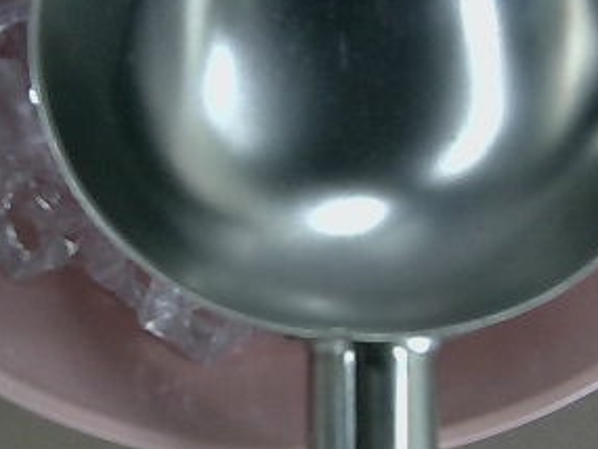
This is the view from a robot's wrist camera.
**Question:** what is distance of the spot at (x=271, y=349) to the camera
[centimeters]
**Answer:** about 19.0 centimeters

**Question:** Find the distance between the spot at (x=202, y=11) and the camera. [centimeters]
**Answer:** about 15.0 centimeters

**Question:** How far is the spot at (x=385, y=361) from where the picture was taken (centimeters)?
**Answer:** about 11.5 centimeters

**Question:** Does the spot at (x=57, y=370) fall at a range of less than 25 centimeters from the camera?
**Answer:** yes

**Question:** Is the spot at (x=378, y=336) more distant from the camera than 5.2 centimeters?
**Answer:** yes

